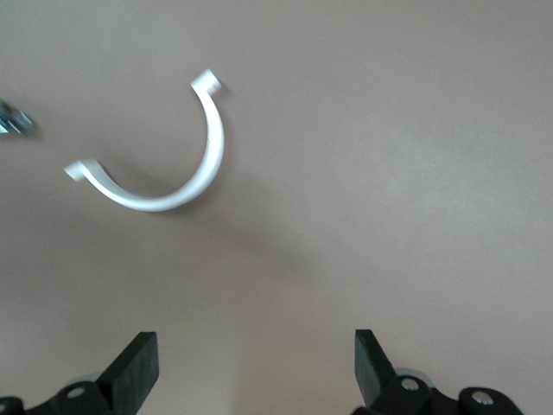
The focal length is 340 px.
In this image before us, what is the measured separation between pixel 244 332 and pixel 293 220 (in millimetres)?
151

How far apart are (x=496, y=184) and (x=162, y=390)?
18.47 inches

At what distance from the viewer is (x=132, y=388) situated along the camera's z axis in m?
0.125

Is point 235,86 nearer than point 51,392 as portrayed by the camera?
Yes

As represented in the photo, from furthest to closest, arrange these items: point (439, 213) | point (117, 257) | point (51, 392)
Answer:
1. point (51, 392)
2. point (117, 257)
3. point (439, 213)

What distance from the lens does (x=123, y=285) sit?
406mm

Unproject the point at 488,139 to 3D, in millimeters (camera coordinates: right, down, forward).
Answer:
(224, -77, 356)

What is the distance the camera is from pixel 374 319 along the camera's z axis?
394mm

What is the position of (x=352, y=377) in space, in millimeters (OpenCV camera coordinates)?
(89, 203, 407)

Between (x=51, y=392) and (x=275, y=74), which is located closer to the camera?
(x=275, y=74)

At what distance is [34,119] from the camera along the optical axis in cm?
38.0

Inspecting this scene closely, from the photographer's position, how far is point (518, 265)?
0.374m

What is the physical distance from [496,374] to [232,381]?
1.046ft

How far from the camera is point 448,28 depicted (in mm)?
342

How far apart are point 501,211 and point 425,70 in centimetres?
17.5

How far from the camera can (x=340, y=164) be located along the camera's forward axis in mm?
369

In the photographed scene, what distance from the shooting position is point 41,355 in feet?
1.399

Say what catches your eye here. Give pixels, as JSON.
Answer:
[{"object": "white C-shaped ring", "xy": [202, 176]}]
